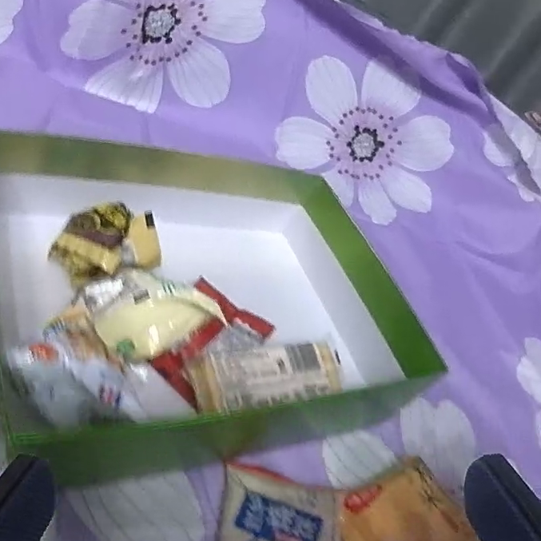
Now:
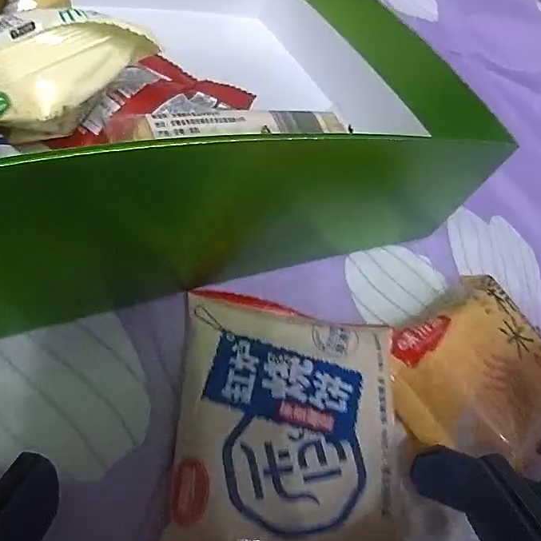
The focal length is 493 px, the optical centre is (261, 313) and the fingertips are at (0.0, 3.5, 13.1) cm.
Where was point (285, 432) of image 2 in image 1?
out of view
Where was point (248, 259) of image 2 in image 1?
[264, 443]
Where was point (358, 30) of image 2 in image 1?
[353, 268]
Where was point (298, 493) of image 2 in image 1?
out of view
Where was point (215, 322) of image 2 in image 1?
[241, 483]
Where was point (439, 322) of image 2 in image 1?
[375, 489]
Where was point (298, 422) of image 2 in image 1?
out of view
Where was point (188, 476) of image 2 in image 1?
out of view
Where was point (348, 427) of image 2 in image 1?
out of view
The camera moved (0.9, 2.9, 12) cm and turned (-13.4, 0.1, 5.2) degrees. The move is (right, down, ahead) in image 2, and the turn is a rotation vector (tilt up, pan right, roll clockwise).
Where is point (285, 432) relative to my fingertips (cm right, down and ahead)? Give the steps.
In image 1: out of view, so can't triangulate
Depth ≈ 13.8 cm
Right of the camera = (x − centre x) × depth ÷ focal length = (285 − 261) × 13.8 ÷ 493 = 0.7 cm
Down from the camera = (y − centre y) × depth ÷ focal length = (432 − 313) × 13.8 ÷ 493 = 3.3 cm
From the fingertips = (right, down, depth) − fingertips = (0.7, 3.3, 13.8) − (0.0, 3.5, 13.1) = (0.7, -0.2, 0.7) cm
Would the fingertips close on that exact spot? maybe
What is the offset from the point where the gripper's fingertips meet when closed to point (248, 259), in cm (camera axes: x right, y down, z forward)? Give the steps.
In image 1: (264, 443)
Lens distortion: too large to triangulate
Depth ≈ 16.5 cm
Right of the camera = (x − centre x) × depth ÷ focal length = (248 − 261) × 16.5 ÷ 493 = -0.4 cm
Down from the camera = (y − centre y) × depth ÷ focal length = (259 − 313) × 16.5 ÷ 493 = -1.8 cm
From the fingertips = (right, down, depth) − fingertips = (-0.4, -1.8, 16.5) − (0.0, 3.5, 13.1) = (-0.4, -5.3, 3.4) cm
Would the fingertips close on that exact spot? no
